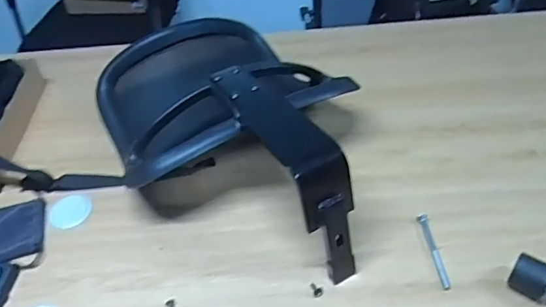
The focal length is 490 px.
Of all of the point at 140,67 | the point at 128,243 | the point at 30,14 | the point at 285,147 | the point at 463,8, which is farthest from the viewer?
the point at 30,14

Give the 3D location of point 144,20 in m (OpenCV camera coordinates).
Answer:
(-0.540, -0.557, 2.031)

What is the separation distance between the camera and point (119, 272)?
71.6 centimetres

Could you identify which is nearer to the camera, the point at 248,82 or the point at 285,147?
the point at 285,147

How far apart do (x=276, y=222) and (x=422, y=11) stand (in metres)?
0.818

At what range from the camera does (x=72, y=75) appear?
1.107m

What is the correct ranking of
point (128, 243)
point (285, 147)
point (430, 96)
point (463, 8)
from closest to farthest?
point (285, 147) → point (128, 243) → point (430, 96) → point (463, 8)

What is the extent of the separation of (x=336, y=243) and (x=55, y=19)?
171.7cm

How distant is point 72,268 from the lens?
730 millimetres

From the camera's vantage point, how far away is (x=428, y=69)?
1.101 metres

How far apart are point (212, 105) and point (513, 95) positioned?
65.5 cm

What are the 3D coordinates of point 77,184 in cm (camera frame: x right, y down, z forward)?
(-34.1, 5.4, 84.4)

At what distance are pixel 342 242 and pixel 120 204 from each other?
1.243ft

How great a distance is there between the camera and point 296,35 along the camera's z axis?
3.948 ft

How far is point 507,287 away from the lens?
0.664m

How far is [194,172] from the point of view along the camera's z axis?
2.700 ft

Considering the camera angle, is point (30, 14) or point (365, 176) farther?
point (30, 14)

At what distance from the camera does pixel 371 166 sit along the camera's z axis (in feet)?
2.767

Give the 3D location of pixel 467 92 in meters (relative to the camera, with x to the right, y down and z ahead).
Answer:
(0.429, -0.135, 1.072)

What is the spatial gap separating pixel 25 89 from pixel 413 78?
834mm

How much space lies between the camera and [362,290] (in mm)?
682

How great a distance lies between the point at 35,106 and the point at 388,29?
0.808m

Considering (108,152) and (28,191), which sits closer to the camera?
(28,191)
